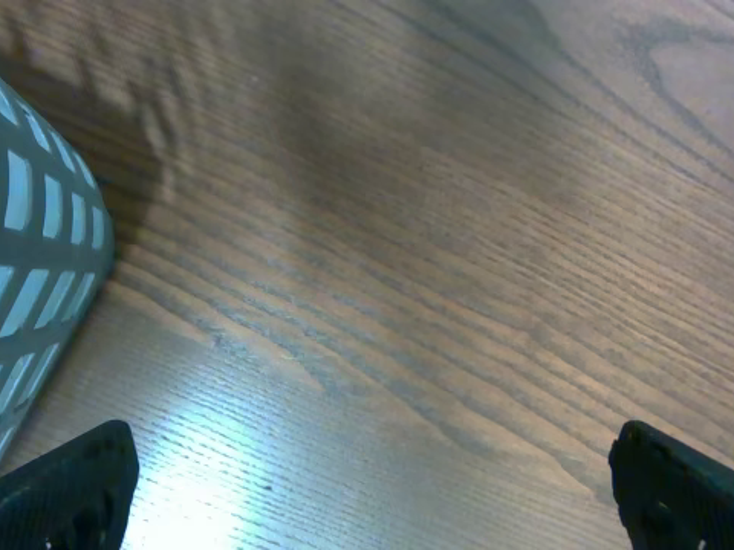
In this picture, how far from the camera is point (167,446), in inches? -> Roughly 9.7 in
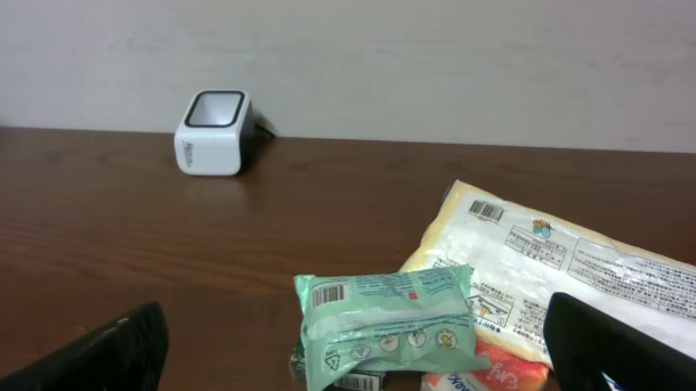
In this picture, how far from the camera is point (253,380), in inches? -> Roughly 10.2 in
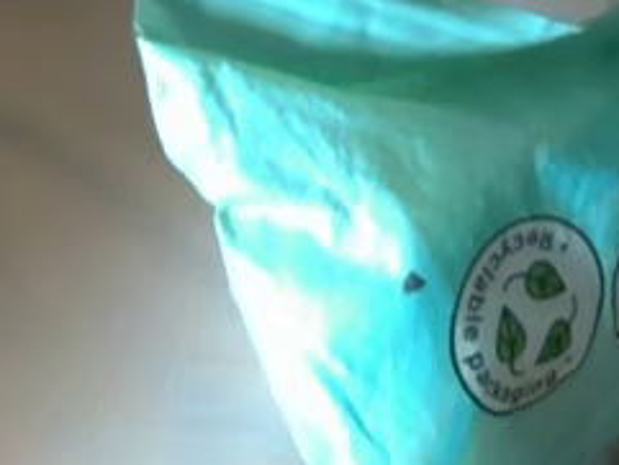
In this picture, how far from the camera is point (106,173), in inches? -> Roughly 8.5 in
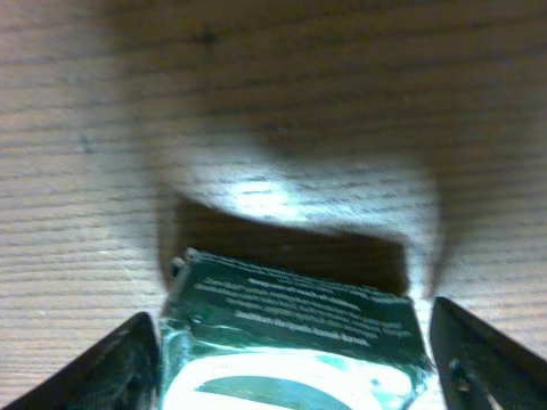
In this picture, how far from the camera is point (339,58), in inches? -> Roughly 2.8 in
